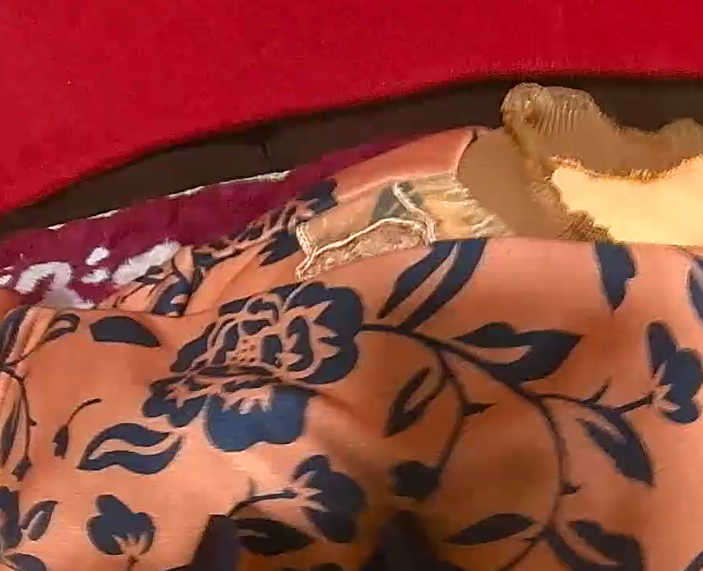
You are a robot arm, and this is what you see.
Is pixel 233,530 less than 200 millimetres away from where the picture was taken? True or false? true
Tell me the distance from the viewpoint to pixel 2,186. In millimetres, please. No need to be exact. 332
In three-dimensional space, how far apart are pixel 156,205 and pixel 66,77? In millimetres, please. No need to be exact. 128
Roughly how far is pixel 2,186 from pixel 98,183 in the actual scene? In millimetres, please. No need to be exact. 114
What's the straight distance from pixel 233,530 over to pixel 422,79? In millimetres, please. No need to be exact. 217
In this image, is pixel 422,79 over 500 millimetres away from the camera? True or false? false
